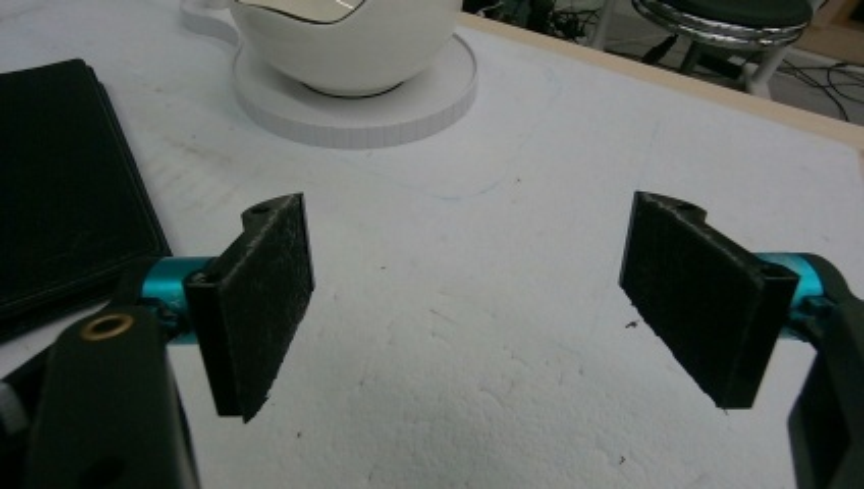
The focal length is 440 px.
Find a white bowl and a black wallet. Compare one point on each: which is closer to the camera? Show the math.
White bowl: pixel (349, 45), depth ≈ 22.3 cm
Black wallet: pixel (80, 223), depth ≈ 19.2 cm
Compare the depths: 19.2 < 22.3
Answer: black wallet
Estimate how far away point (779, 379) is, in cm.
17.9
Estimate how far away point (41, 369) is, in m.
0.07
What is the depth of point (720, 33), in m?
0.79
